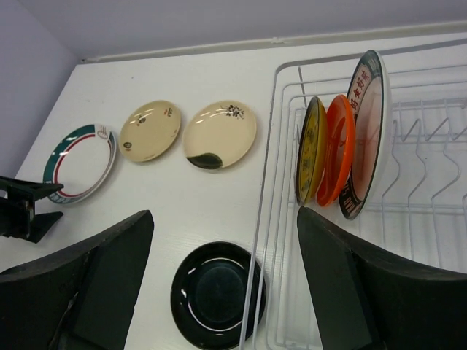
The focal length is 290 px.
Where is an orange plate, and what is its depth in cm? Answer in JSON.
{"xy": [341, 124], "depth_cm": 33.9}
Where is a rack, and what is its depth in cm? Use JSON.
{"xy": [414, 216], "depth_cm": 38.6}
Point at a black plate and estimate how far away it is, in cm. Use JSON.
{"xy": [208, 292], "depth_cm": 43.0}
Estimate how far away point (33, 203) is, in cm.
50.8
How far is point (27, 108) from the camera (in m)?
0.751
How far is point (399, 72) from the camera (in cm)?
47.8
